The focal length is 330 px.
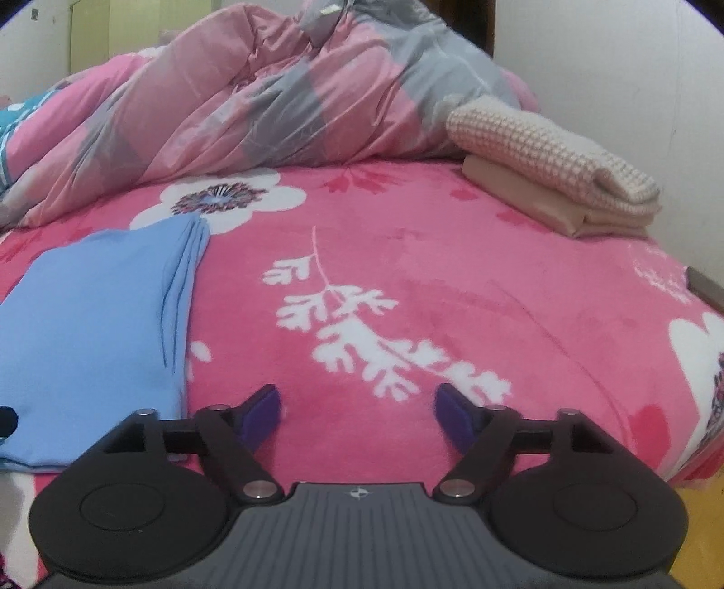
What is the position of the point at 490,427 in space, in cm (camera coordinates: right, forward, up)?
(3.5, 8.1, -3.1)

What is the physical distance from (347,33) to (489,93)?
0.29 m

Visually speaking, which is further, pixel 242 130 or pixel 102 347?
pixel 242 130

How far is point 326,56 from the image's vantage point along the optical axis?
0.42 m

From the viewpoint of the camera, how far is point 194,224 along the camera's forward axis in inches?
11.47

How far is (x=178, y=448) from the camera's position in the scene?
7.7cm

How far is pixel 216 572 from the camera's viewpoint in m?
0.03

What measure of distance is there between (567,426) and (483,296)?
6.13 inches

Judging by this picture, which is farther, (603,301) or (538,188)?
(538,188)

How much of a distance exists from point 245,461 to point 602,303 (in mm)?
279

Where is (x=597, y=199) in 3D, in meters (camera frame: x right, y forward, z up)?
(0.266, 0.294, 0.124)

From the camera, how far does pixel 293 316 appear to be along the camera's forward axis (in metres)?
0.20

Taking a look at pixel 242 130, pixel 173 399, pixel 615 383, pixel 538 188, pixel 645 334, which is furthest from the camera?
pixel 242 130

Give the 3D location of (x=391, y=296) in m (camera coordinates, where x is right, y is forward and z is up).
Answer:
(0.021, 0.221, 0.009)

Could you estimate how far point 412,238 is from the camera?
0.996 ft

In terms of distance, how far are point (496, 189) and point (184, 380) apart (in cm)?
44.3

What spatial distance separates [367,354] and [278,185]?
0.35 meters

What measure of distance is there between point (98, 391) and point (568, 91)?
1.68 m

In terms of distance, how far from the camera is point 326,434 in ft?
0.46

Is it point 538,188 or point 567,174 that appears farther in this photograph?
point 538,188

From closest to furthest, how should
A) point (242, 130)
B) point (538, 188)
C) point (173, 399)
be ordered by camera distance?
point (173, 399) → point (538, 188) → point (242, 130)

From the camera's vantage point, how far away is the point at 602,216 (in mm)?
313

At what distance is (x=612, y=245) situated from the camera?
316 mm
